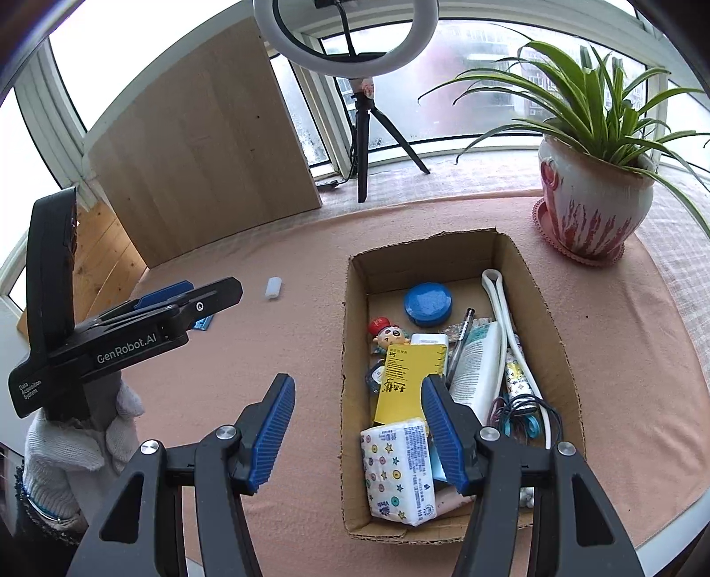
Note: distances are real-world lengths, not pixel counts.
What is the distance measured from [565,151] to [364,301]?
27.8cm

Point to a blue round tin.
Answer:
(428, 303)

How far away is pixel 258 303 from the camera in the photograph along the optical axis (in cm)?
37.9

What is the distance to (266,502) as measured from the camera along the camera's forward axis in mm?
198

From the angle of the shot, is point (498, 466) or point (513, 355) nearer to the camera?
point (498, 466)

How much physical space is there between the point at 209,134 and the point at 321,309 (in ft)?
1.314

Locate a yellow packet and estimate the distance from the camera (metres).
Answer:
(411, 383), 0.207 metres

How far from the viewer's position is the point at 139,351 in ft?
0.333

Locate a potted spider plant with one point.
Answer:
[596,196]

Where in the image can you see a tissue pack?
[398, 472]

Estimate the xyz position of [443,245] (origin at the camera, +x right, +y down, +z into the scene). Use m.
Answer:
(0.091, -0.045, 0.271)

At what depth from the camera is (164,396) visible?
320 millimetres

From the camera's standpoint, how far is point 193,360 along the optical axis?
1.142 feet

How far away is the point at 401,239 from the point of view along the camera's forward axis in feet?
1.228

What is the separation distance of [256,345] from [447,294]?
0.784 ft

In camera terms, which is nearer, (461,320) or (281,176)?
(461,320)

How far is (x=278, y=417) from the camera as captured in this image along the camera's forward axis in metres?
0.090

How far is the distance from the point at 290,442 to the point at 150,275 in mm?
643

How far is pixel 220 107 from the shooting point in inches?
14.65

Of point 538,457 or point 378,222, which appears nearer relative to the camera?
point 538,457

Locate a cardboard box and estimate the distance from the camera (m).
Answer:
(353, 311), 0.259 m

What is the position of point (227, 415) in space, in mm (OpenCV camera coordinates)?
(-151, 148, 275)
